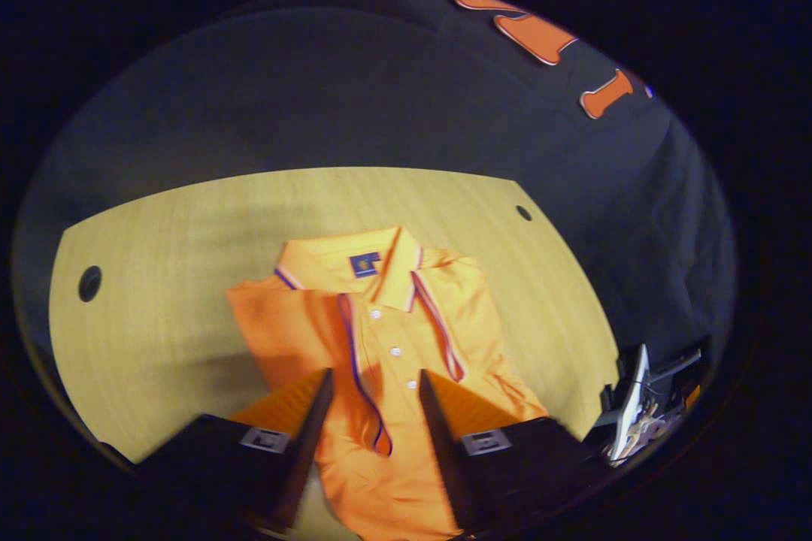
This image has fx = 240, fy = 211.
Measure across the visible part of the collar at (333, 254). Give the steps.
Actual size ≈ 15.9 cm
Edges: (286, 245), (412, 270)
Size in pixels = √((412 - 286)² + (270 - 245)²) = 128 px
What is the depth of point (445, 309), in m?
0.282
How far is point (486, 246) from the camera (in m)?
0.385
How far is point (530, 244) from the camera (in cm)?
43.8
